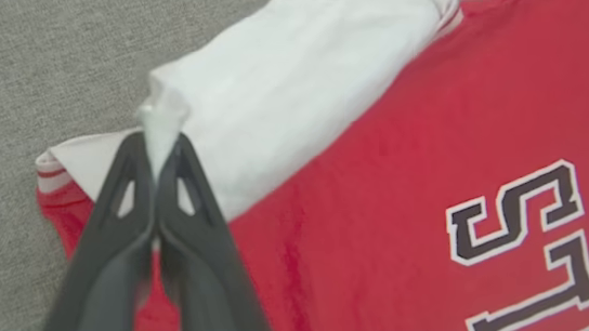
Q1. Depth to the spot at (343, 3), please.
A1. About 17.2 cm

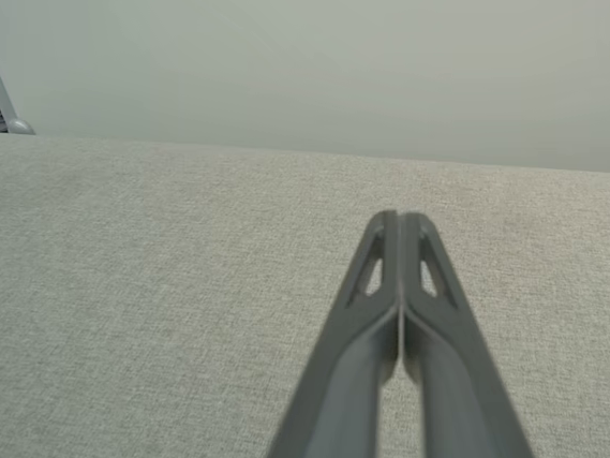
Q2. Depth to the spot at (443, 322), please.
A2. About 7.7 cm

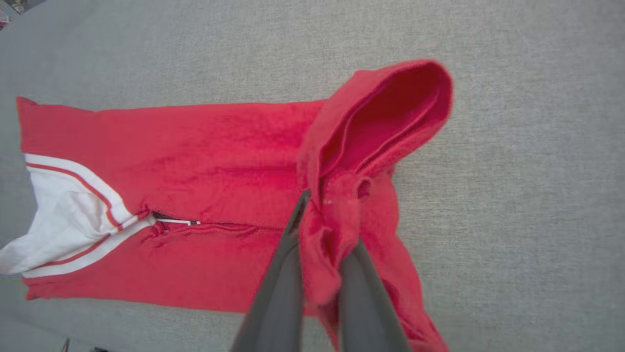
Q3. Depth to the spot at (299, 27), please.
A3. About 20.0 cm

